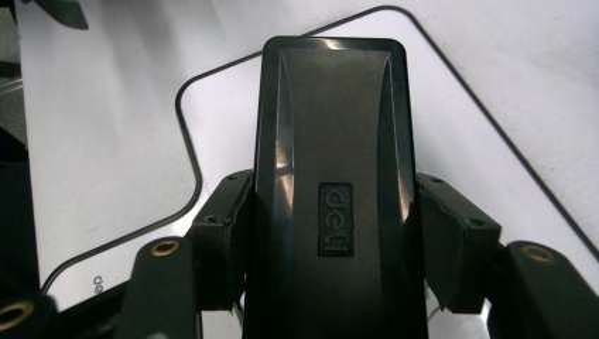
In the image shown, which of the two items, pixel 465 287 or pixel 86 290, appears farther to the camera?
pixel 86 290

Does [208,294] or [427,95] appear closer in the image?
[208,294]

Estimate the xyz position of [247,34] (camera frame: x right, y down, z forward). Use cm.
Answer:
(-3.5, -9.2, 20.9)

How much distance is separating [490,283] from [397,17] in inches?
7.32

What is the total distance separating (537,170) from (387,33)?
117 mm

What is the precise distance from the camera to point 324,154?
8.3 cm

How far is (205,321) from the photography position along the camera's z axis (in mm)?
139

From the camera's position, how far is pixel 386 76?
0.297 ft

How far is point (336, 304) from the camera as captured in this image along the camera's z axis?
71 mm

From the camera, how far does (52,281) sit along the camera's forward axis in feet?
0.507

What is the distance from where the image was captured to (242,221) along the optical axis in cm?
7.2

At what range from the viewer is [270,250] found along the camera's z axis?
75mm

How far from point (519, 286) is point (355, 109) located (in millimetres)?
55

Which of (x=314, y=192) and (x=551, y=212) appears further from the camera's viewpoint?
(x=551, y=212)

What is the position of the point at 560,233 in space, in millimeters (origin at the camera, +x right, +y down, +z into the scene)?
(123, 30, 143)

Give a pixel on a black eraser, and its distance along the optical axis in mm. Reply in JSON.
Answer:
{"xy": [332, 205], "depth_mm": 78}

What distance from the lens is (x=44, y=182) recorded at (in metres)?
0.180

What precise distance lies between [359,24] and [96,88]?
17.9 cm
